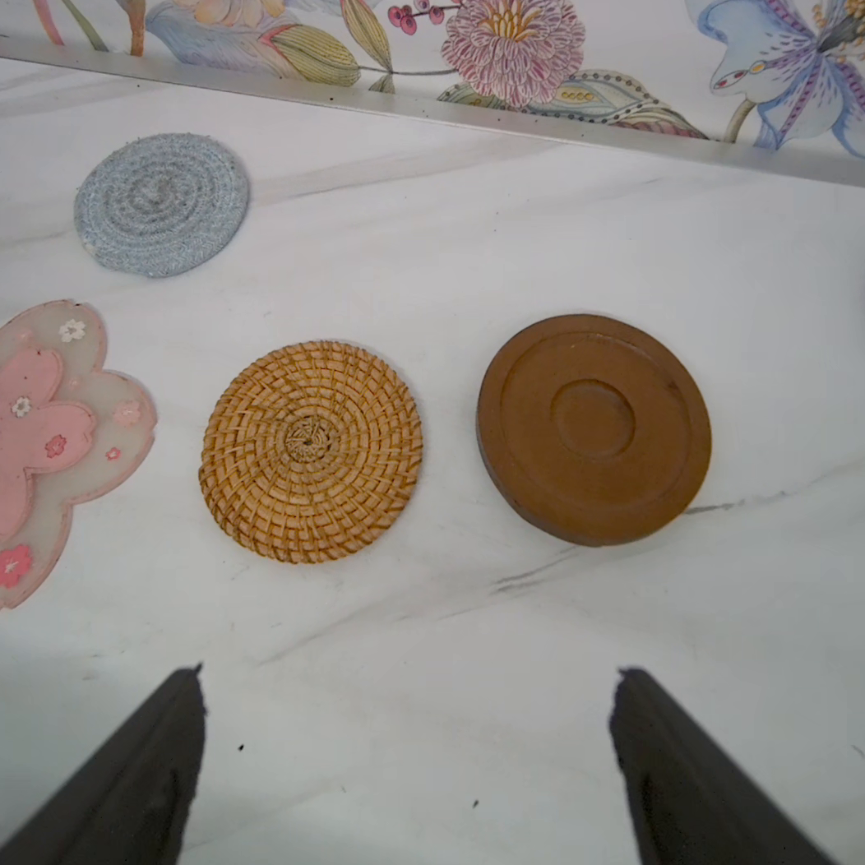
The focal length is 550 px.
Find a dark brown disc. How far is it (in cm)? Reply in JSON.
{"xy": [593, 423], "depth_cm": 27.1}
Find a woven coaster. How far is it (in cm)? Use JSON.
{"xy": [313, 429], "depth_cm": 27.4}
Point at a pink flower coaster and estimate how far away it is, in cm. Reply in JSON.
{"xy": [6, 429], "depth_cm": 28.1}
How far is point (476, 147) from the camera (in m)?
0.361
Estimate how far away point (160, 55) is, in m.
0.435
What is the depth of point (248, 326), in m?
0.309
